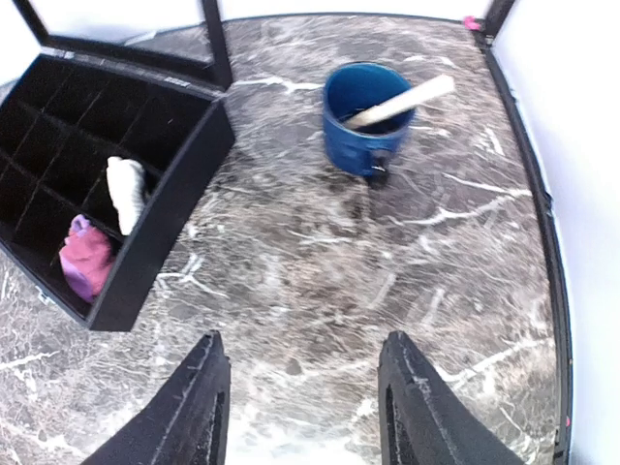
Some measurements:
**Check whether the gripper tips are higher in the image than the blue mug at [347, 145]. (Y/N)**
N.

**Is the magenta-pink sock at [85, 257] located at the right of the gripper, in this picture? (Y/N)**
N.

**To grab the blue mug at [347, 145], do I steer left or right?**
right

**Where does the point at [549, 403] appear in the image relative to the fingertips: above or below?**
Below.

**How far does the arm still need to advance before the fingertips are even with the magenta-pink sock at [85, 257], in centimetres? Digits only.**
16.1

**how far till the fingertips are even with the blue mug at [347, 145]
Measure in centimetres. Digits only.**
23.1

